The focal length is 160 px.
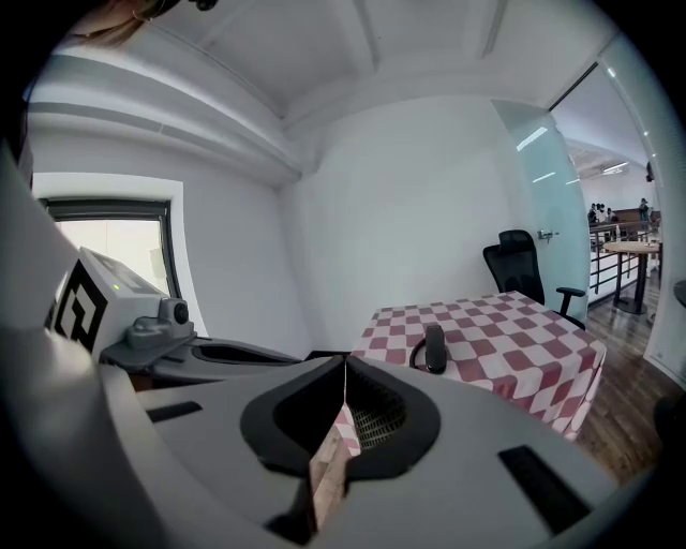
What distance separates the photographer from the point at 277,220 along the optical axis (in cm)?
156.8

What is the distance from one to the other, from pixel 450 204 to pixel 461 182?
0.722 feet

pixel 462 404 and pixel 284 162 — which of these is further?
pixel 284 162

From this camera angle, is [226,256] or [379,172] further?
[379,172]

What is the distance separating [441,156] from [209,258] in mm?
1928

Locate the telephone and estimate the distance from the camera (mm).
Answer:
[434, 349], 380 mm

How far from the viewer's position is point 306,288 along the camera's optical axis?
5.525ft

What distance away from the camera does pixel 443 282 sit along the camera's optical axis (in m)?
1.264

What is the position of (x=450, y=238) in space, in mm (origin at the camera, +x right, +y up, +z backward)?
(885, 299, -1196)

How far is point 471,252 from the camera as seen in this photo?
3.788 ft

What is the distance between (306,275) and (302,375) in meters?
1.626

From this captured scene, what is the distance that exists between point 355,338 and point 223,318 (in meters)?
1.205

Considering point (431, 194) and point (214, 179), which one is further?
point (431, 194)

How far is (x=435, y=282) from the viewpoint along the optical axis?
1.285m

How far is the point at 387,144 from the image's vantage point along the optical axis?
1.198m

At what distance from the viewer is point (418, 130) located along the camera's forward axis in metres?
1.087

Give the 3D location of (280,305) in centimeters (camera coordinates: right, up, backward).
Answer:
(-59.9, -28.7, -143.7)

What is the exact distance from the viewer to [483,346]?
37.1 cm
